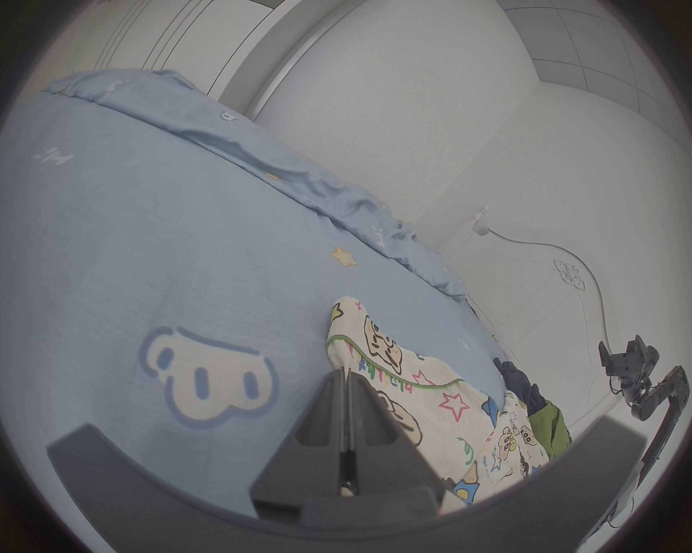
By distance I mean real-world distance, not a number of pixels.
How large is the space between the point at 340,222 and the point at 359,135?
3.847 feet

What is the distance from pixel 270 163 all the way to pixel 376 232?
0.785 ft

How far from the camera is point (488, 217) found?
1066mm

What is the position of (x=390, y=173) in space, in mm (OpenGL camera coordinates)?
(347, 805, -1326)

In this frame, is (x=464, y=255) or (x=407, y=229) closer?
(x=407, y=229)

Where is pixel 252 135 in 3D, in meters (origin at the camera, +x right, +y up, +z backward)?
(-0.165, 0.249, -0.260)

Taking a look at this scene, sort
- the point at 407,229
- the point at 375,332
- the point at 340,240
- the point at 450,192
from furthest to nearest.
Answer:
the point at 450,192
the point at 407,229
the point at 340,240
the point at 375,332

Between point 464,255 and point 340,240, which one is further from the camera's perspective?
point 464,255

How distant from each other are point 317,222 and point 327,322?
18.0 cm

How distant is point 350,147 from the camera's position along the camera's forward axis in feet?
3.76

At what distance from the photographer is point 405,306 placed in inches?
9.93

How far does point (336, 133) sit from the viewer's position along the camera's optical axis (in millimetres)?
1065

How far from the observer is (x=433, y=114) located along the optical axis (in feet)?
3.41

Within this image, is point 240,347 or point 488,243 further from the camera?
point 488,243

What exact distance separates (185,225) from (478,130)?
204.8 centimetres

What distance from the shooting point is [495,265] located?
934 mm

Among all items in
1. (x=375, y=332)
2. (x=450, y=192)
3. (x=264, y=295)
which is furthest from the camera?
(x=450, y=192)

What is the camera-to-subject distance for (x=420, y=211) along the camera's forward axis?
1.62 m

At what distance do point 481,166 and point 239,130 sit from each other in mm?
1776

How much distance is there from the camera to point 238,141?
9.05 inches

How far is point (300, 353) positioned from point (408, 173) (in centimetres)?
161.7

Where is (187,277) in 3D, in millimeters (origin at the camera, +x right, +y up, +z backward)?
(-80, -1, -78)

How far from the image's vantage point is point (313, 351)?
101mm
